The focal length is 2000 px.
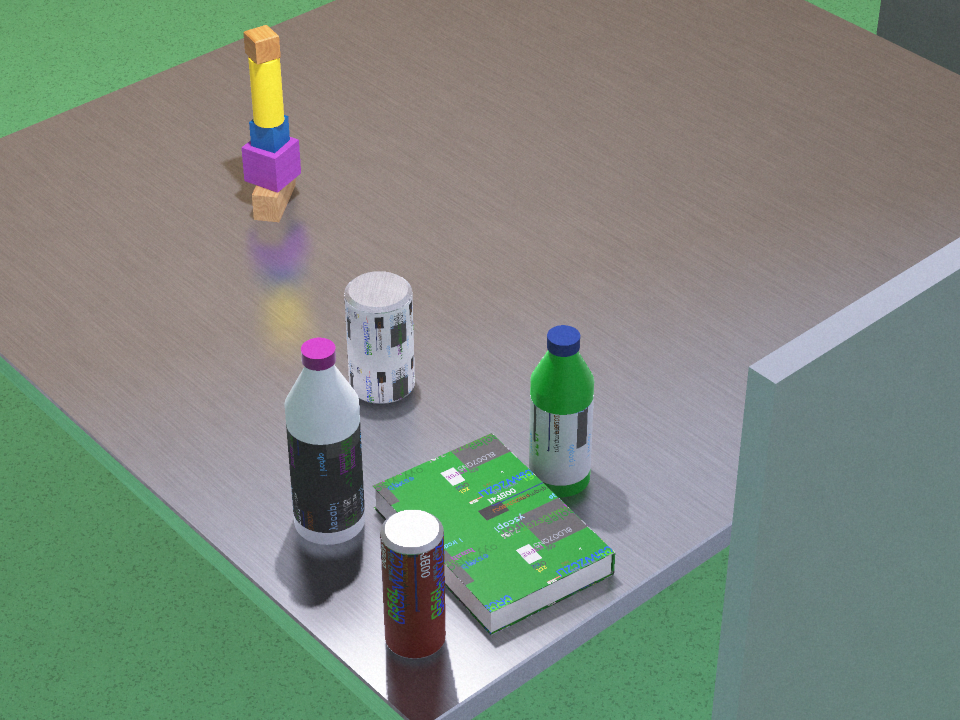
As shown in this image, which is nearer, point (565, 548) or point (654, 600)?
point (565, 548)

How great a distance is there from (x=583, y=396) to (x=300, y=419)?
0.261 meters

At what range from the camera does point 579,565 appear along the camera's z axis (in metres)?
1.780

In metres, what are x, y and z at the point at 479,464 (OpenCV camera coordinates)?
(0.000, 0.098, 1.885)

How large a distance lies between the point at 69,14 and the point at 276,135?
1791 millimetres

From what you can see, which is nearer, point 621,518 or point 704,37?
point 621,518

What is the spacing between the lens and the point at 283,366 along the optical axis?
2.045 m

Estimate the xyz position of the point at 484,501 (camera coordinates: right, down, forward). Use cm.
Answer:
(0.4, 13.0, 184.5)

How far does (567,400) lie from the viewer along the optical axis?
1.817 meters

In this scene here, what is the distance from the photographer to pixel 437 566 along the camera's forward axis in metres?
1.671

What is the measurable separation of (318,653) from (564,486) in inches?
11.36

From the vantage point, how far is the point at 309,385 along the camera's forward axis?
1746 millimetres

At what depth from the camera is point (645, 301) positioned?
6.984 feet

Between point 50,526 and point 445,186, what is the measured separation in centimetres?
82.4

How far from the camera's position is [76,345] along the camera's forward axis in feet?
6.799

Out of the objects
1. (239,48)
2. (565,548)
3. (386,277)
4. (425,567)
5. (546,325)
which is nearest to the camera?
(425,567)

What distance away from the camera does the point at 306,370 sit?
5.726 feet
